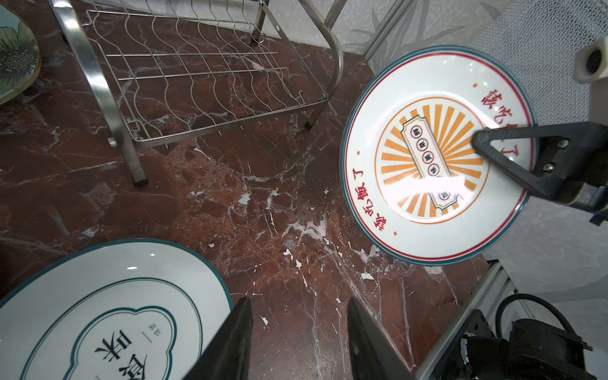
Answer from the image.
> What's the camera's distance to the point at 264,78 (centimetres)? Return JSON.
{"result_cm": 45.9}
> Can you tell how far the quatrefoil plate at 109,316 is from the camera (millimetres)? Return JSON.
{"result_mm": 209}
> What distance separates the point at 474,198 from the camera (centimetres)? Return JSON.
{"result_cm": 22.9}
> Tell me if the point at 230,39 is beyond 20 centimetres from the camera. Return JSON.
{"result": true}
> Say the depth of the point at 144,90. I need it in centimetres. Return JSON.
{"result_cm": 32.5}
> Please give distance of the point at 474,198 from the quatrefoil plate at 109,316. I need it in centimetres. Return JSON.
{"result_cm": 39.0}
